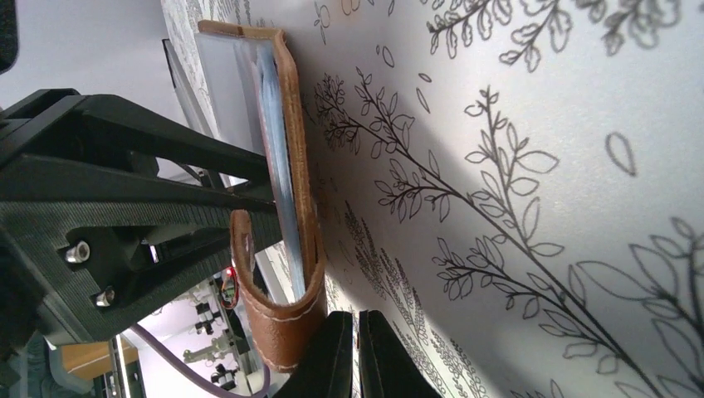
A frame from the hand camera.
Query: Depth ordering question: the spot at pixel (450,301) in front of the spot at pixel (199,17) relative to the camera?
Result: yes
Query: which is nearer, the spot at pixel (9,255) or the spot at pixel (490,103)
Reply in plain English.
Result: The spot at pixel (490,103) is in front.
Query: please estimate depth for the spot at pixel (126,182)
Answer in centimetres. Reply in plain English.
Result: Approximately 10.8 centimetres.
Query: How much farther away does the spot at pixel (203,339) sit than the spot at pixel (356,186) in centimetres? Reply in plain English.
Result: Looks like 336.0 centimetres.
Query: How far from the spot at pixel (450,301) is the spot at pixel (490,103) in centimetres? Reply in plain English.
Result: Somewhere around 4.7 centimetres.
